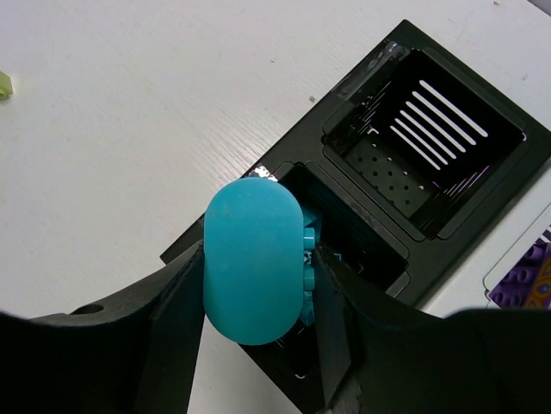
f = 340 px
From where the picture was taken, the teal rounded lego at pixel (x=252, y=259) is about 128 millimeters away.
The z-distance from the camera to the black container at pixel (x=306, y=152) is 176 millimeters.
The camera's distance to the point at (x=201, y=369) comes out to 284 millimeters.
The distance from the camera to the point at (x=419, y=297) is 162 millimeters.
From the lens, the point at (x=421, y=243) is about 165 millimeters away.
